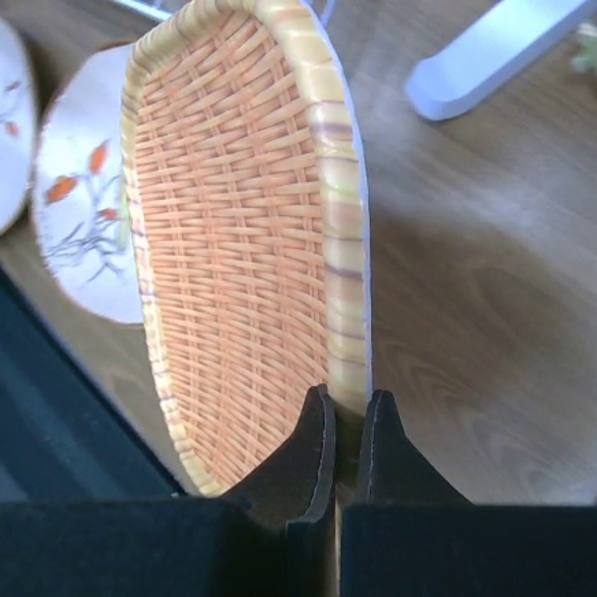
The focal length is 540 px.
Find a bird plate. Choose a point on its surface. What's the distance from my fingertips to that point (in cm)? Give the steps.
Where the fingertips would meet: at (358, 402), depth ≈ 14.9 cm
Bird plate: at (80, 204), depth ≈ 41.0 cm
Forward = object depth - fingertip depth = 41.0 - 14.9 = 26.1 cm
Right of the fingertips ≈ -22.5 cm
Down from the fingertips ≈ -11.7 cm
Distance = sqrt(forward^2 + right^2 + down^2) = sqrt(26.1^2 + (-22.5)^2 + (-11.7)^2) = 36.4 cm
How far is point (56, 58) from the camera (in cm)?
43.0
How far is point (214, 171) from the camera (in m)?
0.201
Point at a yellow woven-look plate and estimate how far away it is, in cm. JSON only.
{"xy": [241, 144], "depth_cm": 17.9}
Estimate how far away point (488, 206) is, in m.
0.300
